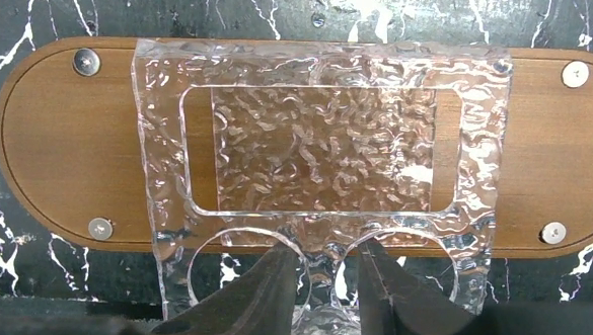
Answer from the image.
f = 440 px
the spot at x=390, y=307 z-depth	8.2 centimetres.
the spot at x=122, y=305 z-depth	26.0 centimetres.
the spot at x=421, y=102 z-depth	11.5 centimetres.
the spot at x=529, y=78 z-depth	19.0 centimetres.
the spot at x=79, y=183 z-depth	21.5 centimetres.
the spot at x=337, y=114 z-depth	11.7 centimetres.
